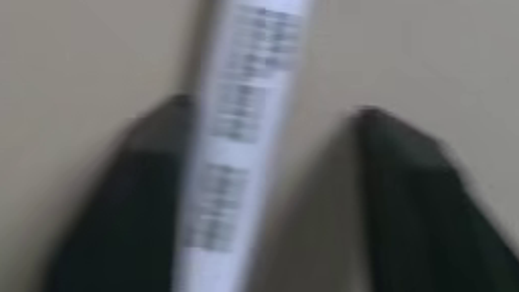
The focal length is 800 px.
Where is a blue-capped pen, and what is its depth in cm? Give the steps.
Position in the image: (244, 96)
Endpoints: (197, 95), (283, 115)
Size in the image = sqrt((283 - 197)^2 + (115 - 95)^2) = 88 px
Actual size: about 1.4 cm
Depth = focal length * actual size / size in the image = 800 * 1.4 / 88 = 12.7 cm
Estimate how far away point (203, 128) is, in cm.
12.4
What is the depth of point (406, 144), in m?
0.105
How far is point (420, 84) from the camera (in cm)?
12.6
